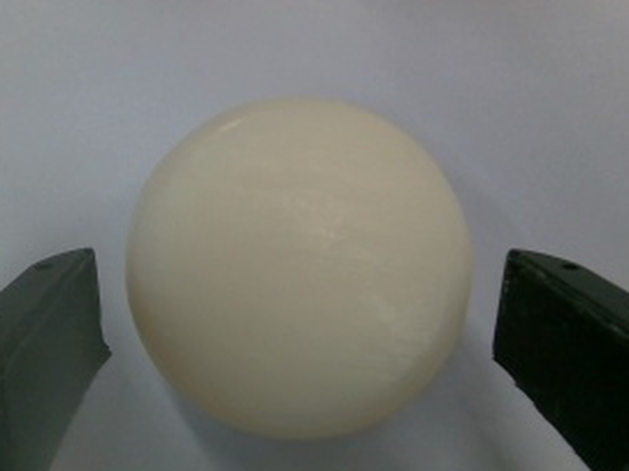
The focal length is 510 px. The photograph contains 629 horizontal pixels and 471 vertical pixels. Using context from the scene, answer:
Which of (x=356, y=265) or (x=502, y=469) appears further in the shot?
(x=502, y=469)

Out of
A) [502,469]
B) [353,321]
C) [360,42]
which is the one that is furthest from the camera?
[360,42]

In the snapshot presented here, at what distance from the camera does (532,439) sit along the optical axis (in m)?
0.121

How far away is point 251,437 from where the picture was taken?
11.8cm

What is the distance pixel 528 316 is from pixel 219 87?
9.5cm

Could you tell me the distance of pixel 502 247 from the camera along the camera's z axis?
0.429ft

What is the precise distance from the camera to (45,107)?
13.2 centimetres

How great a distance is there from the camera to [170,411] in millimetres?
118

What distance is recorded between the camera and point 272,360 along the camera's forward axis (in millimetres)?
87

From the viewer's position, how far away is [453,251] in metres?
0.095

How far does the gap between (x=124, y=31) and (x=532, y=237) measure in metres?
0.123

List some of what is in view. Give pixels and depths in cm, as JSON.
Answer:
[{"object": "cream-white ball", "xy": [298, 267], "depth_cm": 9.0}]

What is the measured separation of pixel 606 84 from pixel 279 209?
0.335 ft

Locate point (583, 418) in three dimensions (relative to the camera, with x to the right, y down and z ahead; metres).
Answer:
(0.039, 0.027, 0.078)

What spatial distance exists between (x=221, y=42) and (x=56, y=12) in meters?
0.050

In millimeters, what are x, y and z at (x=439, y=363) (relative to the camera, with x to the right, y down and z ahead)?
(23, 23, 96)

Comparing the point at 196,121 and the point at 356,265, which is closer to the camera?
the point at 356,265

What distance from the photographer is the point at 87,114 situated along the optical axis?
5.22 inches
